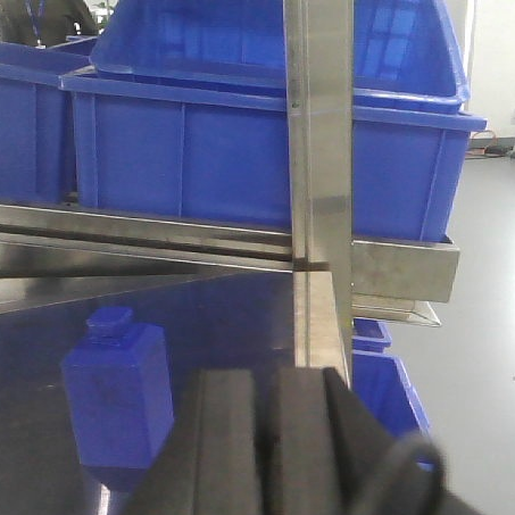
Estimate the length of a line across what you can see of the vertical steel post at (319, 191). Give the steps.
Actual span ≈ 6.1 cm
Endpoints: (291, 191), (351, 191)
Span in pixels = 351 - 291 = 60 px
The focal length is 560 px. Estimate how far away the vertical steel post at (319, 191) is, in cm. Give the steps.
Distance from the camera = focal length * actual span / span in pixels = 560 * 6.1 / 60 = 56.9 cm
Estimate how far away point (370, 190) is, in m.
0.647
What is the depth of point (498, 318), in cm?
214.0
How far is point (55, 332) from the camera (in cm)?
48.7
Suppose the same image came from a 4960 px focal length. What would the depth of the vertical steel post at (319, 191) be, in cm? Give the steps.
Distance from the camera = focal length * actual span / span in pixels = 4960 * 6.1 / 60 = 504.3 cm
